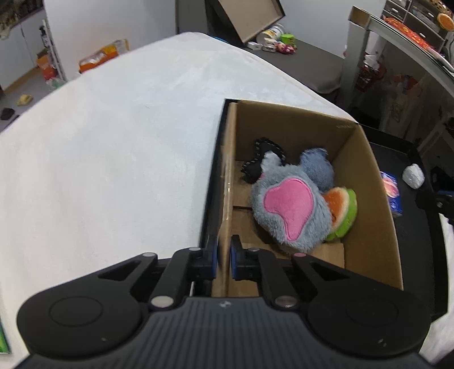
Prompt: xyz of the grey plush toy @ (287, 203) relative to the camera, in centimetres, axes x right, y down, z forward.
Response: (5.5, 1.2, 17.8)

